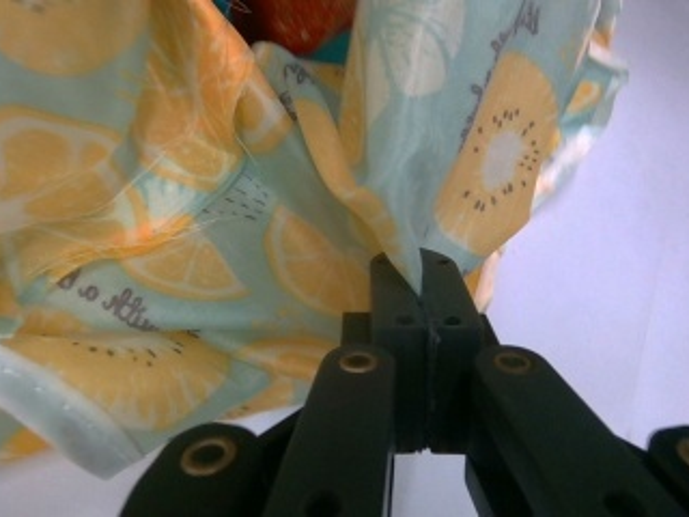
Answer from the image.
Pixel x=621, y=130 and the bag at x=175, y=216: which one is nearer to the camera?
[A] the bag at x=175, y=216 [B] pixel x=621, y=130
A
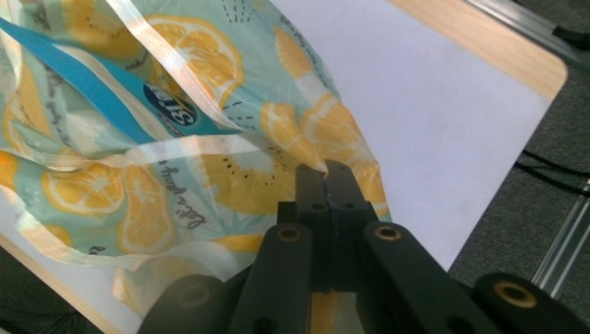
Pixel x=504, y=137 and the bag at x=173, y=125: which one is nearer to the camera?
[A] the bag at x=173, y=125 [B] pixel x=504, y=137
A
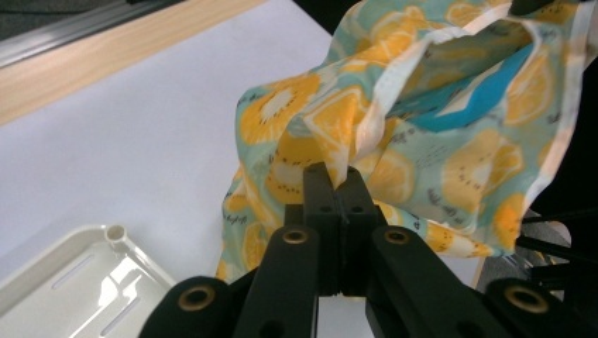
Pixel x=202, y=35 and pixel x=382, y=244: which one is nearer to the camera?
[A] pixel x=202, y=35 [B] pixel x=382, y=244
B
